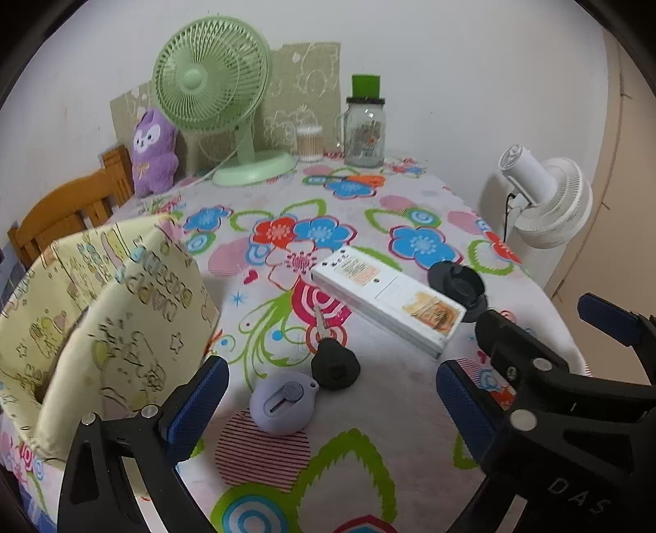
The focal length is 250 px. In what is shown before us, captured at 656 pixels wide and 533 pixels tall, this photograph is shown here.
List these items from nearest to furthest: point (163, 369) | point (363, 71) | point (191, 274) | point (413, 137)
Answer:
point (163, 369), point (191, 274), point (363, 71), point (413, 137)

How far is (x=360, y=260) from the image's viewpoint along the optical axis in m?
0.213

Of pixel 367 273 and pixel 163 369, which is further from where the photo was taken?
pixel 367 273

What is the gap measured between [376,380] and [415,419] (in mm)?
37

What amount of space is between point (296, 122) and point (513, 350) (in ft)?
1.976

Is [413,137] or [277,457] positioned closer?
[277,457]

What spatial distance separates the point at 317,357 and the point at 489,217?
0.826m

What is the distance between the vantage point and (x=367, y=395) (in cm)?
14.9

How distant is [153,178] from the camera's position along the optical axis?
1.378 ft

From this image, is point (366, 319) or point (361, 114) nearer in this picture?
point (366, 319)

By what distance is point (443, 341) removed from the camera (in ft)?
0.498

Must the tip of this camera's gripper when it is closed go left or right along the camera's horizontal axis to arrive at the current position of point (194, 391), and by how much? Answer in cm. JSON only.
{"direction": "left", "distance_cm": 5.2}

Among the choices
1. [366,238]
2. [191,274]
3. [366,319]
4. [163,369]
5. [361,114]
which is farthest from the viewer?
[361,114]

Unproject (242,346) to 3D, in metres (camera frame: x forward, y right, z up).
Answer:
(0.177, -0.066, -0.044)

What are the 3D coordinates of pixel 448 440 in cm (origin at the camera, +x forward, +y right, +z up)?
(12.1, 7.2, -9.5)

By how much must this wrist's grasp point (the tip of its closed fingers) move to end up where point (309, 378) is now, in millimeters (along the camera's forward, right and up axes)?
(22, -13, -23)

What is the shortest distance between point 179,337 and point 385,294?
0.477 ft

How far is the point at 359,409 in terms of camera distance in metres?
0.142

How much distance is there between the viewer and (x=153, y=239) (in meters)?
0.113

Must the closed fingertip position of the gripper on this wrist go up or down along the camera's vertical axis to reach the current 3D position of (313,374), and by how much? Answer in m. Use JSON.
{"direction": "down", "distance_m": 0.022}

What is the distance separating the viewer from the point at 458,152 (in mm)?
561

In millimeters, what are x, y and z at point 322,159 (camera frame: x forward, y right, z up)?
(497, -17, 274)

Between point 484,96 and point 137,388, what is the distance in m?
0.834

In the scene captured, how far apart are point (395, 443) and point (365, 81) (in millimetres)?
503

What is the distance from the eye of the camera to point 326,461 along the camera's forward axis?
11.9cm

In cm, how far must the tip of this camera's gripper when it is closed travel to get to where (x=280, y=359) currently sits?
5.5

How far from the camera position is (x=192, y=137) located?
47.2 cm
